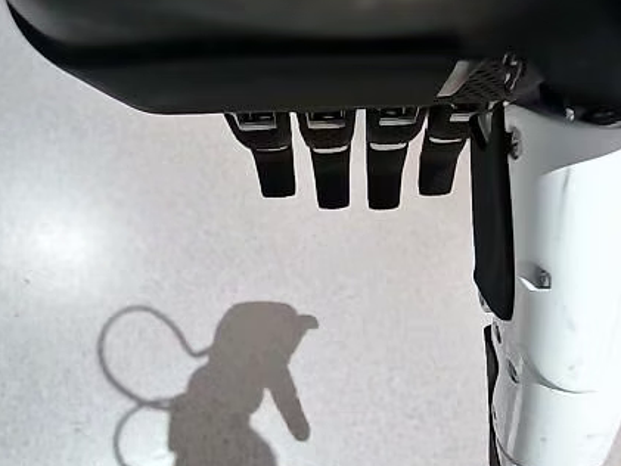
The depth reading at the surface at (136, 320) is 50.3cm.
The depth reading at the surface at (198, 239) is 55.7cm.
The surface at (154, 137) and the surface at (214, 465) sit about 37.9cm from each other.
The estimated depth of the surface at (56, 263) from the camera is 51.6cm.
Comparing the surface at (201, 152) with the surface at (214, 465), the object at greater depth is the surface at (201, 152).
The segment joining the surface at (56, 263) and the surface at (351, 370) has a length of 32.8cm.
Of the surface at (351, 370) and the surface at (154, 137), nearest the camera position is the surface at (351, 370).
